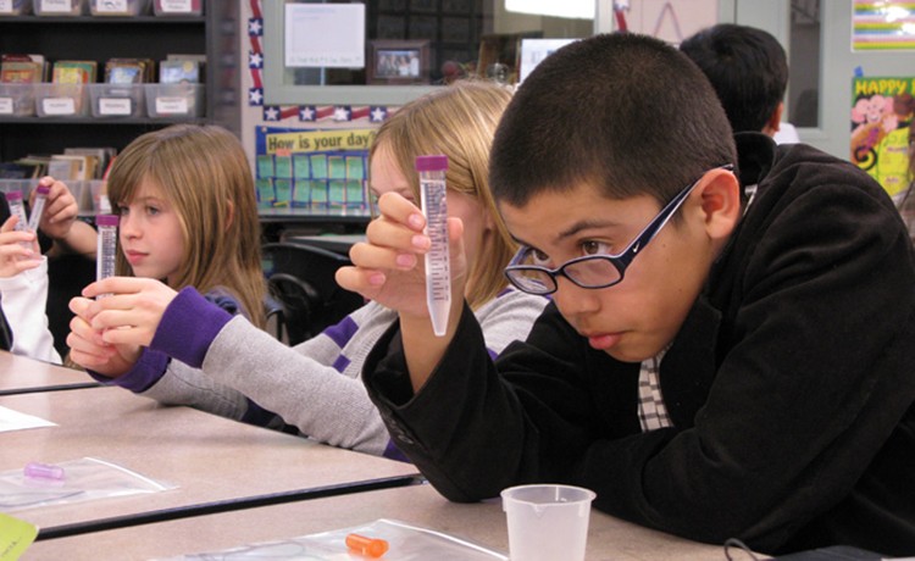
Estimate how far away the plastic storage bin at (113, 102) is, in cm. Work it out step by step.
Opposite edges: (89, 100), (144, 100)
Actual size ≈ 20.2 cm
Size in pixels = 144 - 89 = 55 px
Focal length ≈ 1160 px
Distance = focal length · actual size / size in pixels = 1160 · 20.2 / 55 = 426.0 cm
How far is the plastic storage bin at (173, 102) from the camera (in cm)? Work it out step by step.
Opposite edges: (145, 100), (202, 100)
Actual size ≈ 20.9 cm
Size in pixels = 202 - 145 = 57 px
Distance = focal length · actual size / size in pixels = 1160 · 20.9 / 57 = 425.3 cm
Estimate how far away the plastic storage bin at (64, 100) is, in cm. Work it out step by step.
Opposite edges: (35, 100), (88, 100)
Actual size ≈ 19.5 cm
Size in pixels = 88 - 35 = 53 px
Distance = focal length · actual size / size in pixels = 1160 · 19.5 / 53 = 426.8 cm
